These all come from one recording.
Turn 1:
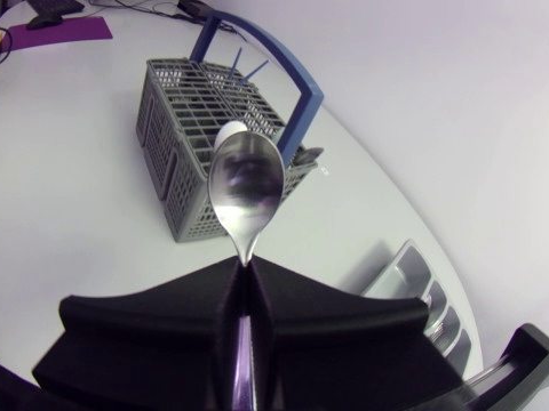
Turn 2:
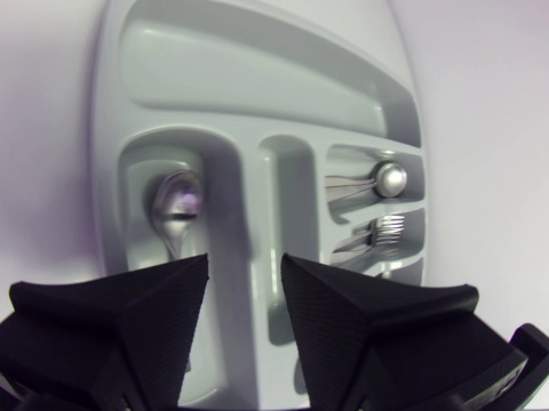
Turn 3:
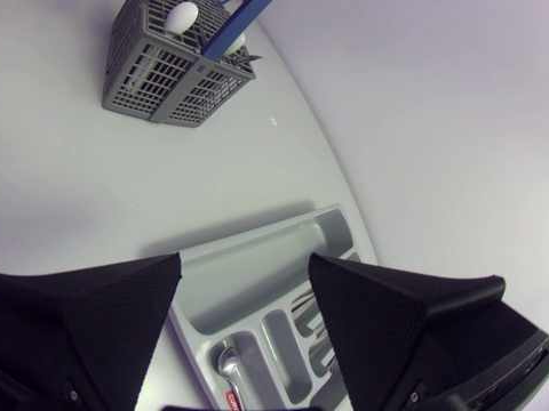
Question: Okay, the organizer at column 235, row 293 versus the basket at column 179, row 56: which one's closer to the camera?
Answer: The basket.

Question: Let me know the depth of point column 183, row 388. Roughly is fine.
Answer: 195 millimetres.

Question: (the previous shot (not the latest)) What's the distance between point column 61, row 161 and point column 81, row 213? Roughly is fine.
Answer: 29 millimetres.

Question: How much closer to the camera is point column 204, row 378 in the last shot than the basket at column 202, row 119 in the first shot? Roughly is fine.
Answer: 59 millimetres.

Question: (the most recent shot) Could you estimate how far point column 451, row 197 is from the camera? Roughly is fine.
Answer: 573 millimetres.

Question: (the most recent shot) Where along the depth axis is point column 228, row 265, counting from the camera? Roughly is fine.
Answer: 299 millimetres.

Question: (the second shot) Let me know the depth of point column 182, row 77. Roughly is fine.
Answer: 139 millimetres.

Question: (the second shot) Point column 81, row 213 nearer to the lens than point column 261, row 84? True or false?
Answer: True.

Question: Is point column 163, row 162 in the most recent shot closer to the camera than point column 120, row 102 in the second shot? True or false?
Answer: False.

